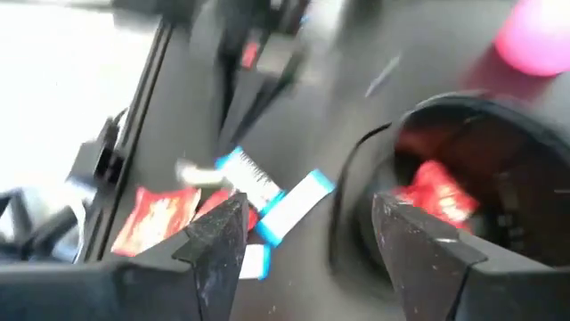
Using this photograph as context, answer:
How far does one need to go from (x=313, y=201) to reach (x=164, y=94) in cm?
25.4

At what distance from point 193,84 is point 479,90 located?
0.422m

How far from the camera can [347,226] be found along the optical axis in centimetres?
33.2

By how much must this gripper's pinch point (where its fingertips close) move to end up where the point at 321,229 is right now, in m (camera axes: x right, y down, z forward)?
(0.032, 0.062, 0.220)

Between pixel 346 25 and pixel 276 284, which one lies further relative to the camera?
pixel 346 25

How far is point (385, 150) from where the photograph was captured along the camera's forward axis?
0.229 metres

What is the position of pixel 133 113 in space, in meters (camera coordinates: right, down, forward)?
(-0.203, -0.061, 0.389)

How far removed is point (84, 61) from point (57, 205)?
0.759m

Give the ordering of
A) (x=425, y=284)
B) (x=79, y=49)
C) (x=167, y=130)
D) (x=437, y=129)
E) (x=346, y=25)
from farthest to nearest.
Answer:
(x=79, y=49), (x=346, y=25), (x=167, y=130), (x=437, y=129), (x=425, y=284)

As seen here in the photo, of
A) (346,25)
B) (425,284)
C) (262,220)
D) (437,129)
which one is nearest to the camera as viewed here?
(425,284)

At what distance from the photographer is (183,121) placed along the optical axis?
388 mm

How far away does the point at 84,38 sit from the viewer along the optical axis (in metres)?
1.505

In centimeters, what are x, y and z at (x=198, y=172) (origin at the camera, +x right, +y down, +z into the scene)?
(-10.3, 1.6, 34.9)

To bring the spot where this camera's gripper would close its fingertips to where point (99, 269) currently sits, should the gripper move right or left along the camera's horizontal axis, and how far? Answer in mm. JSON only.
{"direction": "left", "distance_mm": 34}

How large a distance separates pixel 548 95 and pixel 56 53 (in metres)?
1.908

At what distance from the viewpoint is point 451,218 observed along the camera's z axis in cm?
30.4

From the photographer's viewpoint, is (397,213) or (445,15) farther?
(445,15)

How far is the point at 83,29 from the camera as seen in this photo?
5.036 ft

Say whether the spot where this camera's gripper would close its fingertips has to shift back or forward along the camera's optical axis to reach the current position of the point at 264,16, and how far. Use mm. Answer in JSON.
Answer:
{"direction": "forward", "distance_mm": 71}

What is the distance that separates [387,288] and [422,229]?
269 millimetres

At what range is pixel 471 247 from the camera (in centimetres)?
6.4

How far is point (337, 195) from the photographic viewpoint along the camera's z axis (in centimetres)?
34.8

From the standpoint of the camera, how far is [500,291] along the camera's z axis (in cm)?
5.2

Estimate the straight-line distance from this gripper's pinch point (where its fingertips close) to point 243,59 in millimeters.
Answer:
126

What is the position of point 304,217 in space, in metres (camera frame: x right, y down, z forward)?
(0.023, 0.067, 0.335)

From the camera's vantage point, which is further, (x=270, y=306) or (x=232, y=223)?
(x=270, y=306)

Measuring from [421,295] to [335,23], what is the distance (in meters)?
0.483
